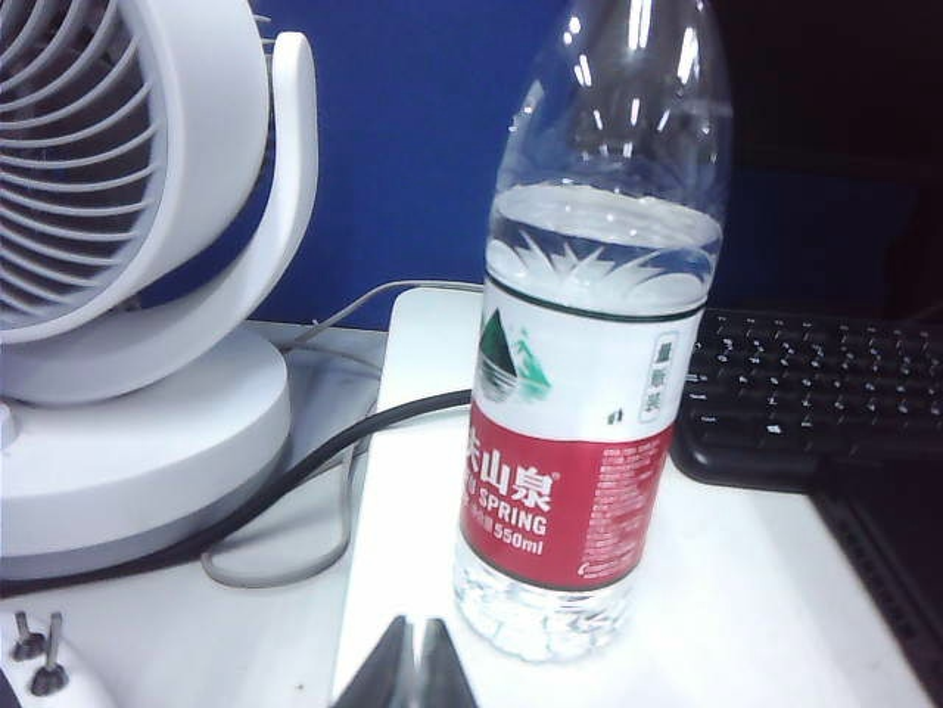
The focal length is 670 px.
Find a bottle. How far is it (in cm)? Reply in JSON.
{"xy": [604, 247], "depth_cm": 16.5}
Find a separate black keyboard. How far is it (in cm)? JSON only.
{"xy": [787, 391], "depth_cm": 36.9}
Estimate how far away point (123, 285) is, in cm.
26.7
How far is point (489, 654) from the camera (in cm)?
22.3
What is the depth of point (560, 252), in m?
0.168
